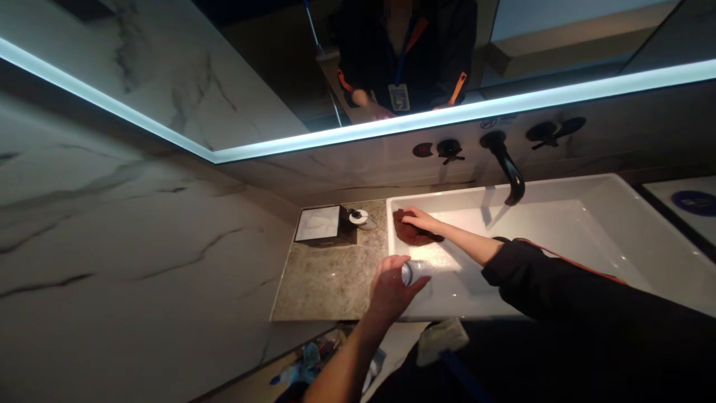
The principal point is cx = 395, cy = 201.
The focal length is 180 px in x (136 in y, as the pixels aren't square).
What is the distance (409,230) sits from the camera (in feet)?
1.67

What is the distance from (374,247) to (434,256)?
212mm

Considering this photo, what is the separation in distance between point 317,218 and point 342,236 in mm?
154

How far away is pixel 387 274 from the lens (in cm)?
32.3

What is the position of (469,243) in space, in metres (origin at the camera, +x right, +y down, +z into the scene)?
(0.146, 0.109, 0.353)

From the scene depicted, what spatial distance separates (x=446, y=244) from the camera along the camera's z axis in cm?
54.8

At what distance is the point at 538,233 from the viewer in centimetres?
53.1

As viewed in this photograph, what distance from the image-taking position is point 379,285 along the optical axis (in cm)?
31.1

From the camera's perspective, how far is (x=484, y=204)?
558 millimetres

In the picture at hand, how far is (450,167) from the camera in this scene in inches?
21.70

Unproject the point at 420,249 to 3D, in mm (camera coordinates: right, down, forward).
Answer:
(74, 193, 541)

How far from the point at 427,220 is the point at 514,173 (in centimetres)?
22.4

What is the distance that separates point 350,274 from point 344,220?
0.803 feet

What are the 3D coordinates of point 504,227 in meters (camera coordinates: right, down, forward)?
(0.337, 0.107, 0.555)

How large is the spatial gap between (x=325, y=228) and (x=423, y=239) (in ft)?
0.98

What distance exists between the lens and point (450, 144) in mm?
436

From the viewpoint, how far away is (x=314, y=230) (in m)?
0.55
